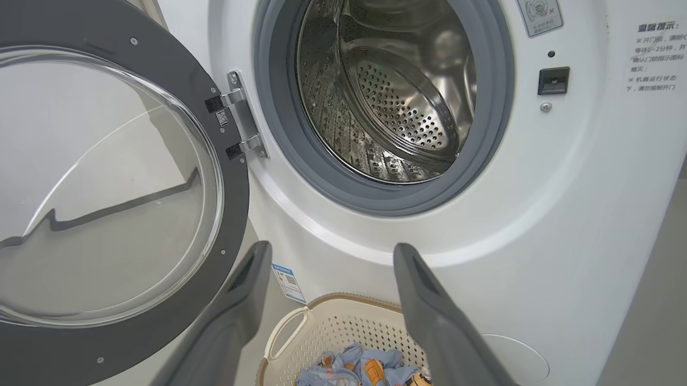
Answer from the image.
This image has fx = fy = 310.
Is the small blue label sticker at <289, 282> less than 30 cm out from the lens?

No

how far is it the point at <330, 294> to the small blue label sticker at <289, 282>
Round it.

16 cm

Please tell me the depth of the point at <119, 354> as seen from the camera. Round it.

35 cm

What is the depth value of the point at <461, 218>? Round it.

38 cm

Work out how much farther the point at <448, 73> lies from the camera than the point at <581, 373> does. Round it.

24 cm

